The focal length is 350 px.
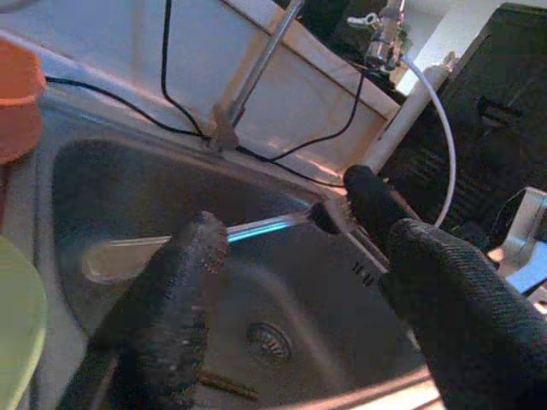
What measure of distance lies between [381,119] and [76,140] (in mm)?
582

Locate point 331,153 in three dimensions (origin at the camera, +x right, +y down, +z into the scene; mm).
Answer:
(118, -123, 748)

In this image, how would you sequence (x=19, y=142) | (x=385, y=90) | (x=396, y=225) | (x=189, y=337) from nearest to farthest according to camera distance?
(x=189, y=337)
(x=396, y=225)
(x=19, y=142)
(x=385, y=90)

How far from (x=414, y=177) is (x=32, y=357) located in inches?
23.50

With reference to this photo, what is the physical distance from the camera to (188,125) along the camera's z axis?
1.824 feet

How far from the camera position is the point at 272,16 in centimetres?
49.5

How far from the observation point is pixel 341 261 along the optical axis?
61.5cm

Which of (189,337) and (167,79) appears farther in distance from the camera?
(167,79)

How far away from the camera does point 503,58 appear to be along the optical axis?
0.527m

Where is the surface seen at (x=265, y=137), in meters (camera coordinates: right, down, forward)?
(-0.022, -0.141, 0.666)

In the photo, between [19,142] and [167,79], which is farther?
[167,79]

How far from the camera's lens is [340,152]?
757mm

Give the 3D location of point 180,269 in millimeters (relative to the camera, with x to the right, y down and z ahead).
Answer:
(-19, 12, 70)

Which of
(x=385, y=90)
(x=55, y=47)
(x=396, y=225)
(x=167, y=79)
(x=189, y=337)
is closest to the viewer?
(x=189, y=337)

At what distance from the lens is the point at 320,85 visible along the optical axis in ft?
2.037

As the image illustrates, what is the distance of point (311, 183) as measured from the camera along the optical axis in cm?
72.2

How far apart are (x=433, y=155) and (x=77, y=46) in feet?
1.851

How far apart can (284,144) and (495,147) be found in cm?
36.4

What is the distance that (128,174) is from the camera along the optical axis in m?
0.451

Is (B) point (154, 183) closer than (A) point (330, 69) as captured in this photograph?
Yes

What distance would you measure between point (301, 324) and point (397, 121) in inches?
16.60

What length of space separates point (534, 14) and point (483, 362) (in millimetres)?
655

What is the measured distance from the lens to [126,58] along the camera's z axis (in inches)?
18.32
